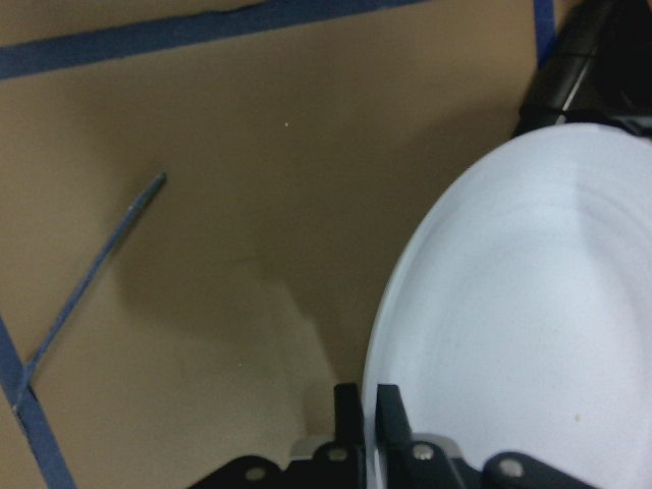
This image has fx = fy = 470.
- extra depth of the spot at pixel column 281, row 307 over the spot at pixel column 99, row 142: 3 centimetres
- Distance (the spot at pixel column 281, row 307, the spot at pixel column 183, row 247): 5 centimetres
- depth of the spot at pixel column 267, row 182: 19 centimetres
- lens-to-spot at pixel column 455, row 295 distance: 18 centimetres
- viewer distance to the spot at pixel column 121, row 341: 18 centimetres
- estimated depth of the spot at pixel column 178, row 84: 17 centimetres
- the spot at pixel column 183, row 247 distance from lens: 18 centimetres
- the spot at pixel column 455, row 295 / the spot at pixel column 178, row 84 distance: 13 centimetres
